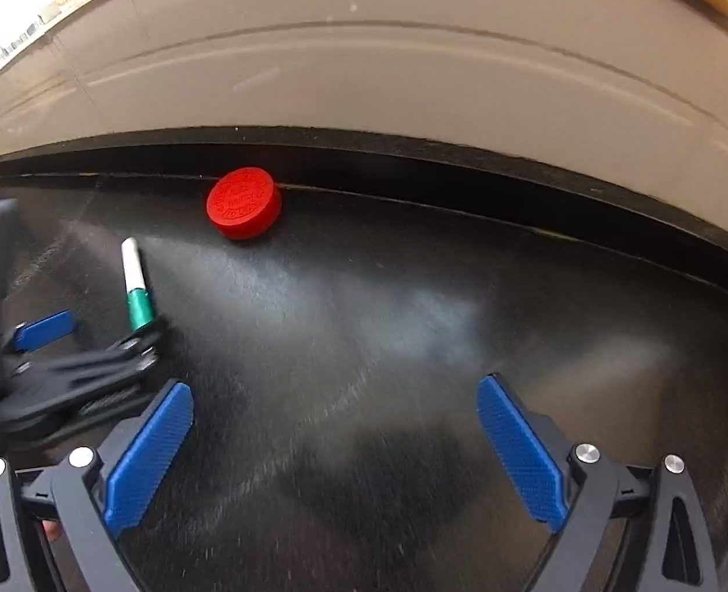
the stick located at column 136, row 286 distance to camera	198 mm.
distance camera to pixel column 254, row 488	158 mm.
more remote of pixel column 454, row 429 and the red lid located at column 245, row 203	The red lid located at column 245, row 203.
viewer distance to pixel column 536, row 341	178 mm.
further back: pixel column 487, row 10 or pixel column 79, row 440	Pixel column 79, row 440.
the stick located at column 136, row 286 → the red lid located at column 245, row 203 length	92 mm.
